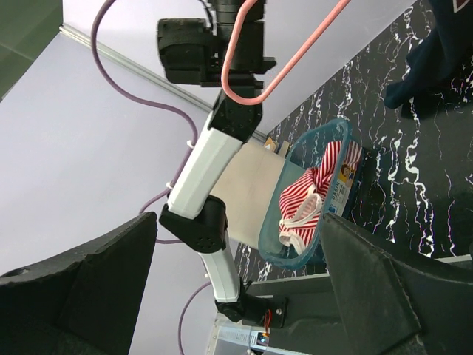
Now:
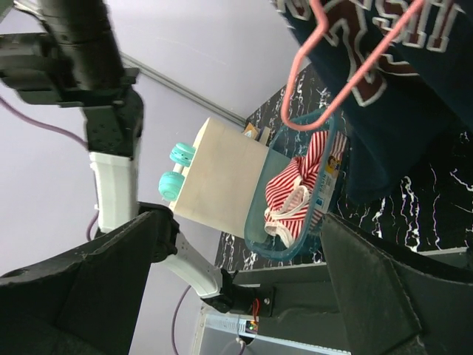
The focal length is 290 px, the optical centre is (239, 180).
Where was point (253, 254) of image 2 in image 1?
[268, 265]
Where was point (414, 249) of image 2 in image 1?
[429, 256]
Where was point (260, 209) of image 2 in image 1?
[275, 219]
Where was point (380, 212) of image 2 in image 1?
[394, 220]
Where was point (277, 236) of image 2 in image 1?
[291, 246]
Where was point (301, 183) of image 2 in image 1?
[314, 192]
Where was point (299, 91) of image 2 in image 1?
[318, 105]
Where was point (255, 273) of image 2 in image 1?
[269, 284]
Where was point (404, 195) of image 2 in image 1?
[418, 202]
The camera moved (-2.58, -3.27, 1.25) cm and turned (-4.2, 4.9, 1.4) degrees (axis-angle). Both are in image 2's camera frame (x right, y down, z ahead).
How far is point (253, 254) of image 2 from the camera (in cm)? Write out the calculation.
Same point in image 1: (268, 265)
Lens distortion: small
Corrected for the turn = (268, 265) rotated by (4.2, -4.9, -1.4) degrees = (245, 242)
Parallax in y = 242 - 254 = -12 px
Pixels from centre = 242 - 180 = 62 px
Depth = (focal length × move down - pixels from centre × move ahead) / parallax = (290 × (-3.27) - 62 × 1.25) / (-12) = (-948.3 - 77.5) / (-12) = -1025.8 / (-12) = 85.5 cm
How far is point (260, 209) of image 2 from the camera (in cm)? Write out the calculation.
Same point in image 1: (275, 219)
Lens distortion: small
Corrected for the turn = (275, 219) rotated by (4.2, -4.9, -1.4) degrees = (251, 197)
Parallax in y = 197 - 209 = -12 px
Pixels from centre = 197 - 180 = 17 px
Depth = (focal length × move down - pixels from centre × move ahead) / parallax = (290 × (-3.27) - 17 × 1.25) / (-12) = (-948.3 - 21.25) / (-12) = -969.55 / (-12) = 80.8 cm
